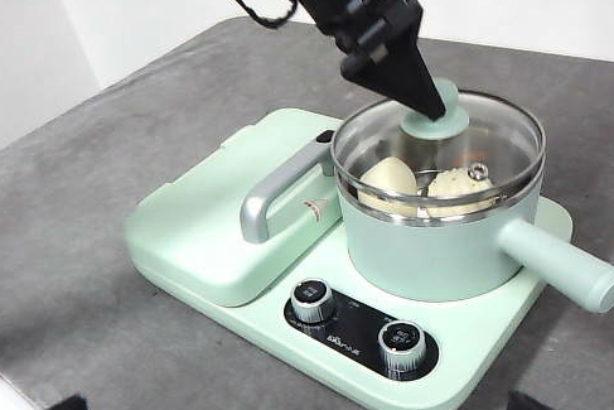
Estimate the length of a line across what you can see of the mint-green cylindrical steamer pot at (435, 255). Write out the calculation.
Real size ~ 16.4 cm
Opposite edges: (473, 295), (486, 95)
Size in pixels = sqrt((486 - 473)**2 + (295 - 95)**2) = 200 px
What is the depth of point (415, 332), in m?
0.407
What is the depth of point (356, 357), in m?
0.422
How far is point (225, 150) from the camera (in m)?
0.608
